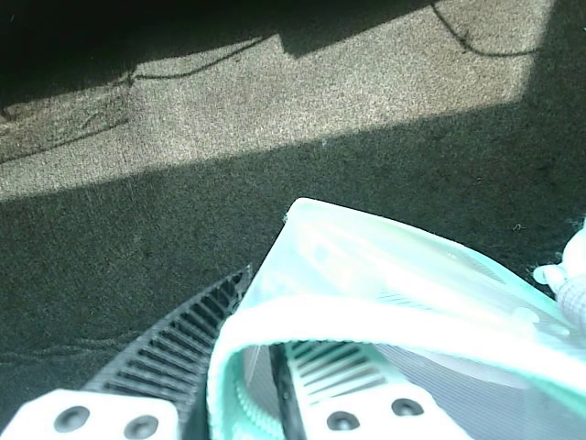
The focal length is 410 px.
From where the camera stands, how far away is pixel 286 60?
246 millimetres

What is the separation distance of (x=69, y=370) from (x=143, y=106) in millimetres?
183

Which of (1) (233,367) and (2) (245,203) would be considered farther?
(2) (245,203)

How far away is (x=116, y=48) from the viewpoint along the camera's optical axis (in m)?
0.26

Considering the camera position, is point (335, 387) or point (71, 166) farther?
point (71, 166)

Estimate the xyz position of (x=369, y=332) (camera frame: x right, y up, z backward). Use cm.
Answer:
(1.7, -2.5, -8.7)

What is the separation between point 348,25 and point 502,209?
0.14 metres

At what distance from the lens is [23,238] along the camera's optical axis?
0.28 metres

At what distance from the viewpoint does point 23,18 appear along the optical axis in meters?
0.27

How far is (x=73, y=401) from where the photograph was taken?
0.08 meters

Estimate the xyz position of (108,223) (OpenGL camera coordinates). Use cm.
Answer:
(-11.5, -0.5, -26.9)

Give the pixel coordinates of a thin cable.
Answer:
[202,68]

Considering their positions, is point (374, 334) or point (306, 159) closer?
point (374, 334)

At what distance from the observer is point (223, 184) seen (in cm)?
25.7

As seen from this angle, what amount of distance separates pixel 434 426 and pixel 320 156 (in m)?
0.19

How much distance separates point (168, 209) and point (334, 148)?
111mm

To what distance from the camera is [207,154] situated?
0.842ft

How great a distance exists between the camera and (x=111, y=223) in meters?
0.27
